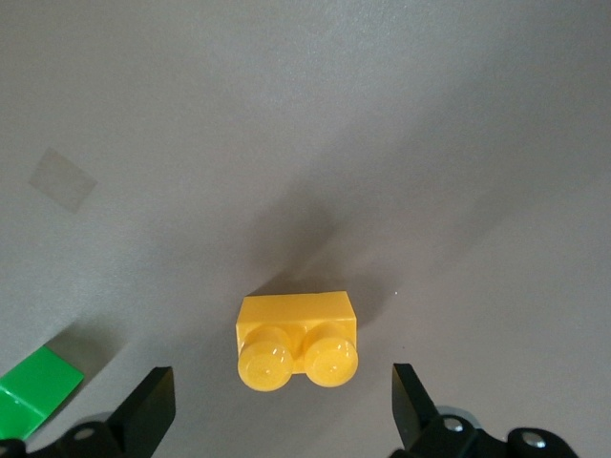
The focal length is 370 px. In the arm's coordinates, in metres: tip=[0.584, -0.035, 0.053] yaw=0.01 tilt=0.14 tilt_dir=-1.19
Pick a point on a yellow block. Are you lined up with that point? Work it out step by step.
Yellow block: pixel (289, 334)
Spot straight below the gripper: (285, 359)
Error right in the image ≈ 0.002 m
Error up in the image ≈ 0.004 m
Image right, in the arm's axes = (cos(yaw), sin(yaw)) = (cos(0.01), sin(0.01)) = (1.000, 0.010)
Image up, in the arm's axes = (-sin(yaw), cos(yaw)) = (-0.010, 1.000)
Move = error right * image right + error up * image up = 0.002 * (1.000, 0.010) + 0.004 * (-0.010, 1.000) = (0.002, 0.004) m
Target = tip + move = (0.584, -0.035) + (0.002, 0.004) = (0.586, -0.031) m
Length of the move = sqrt(0.002^2 + 0.004^2) = 0.004 m
Lined up (within 0.02 m)? 0.004 < 0.02, so yes
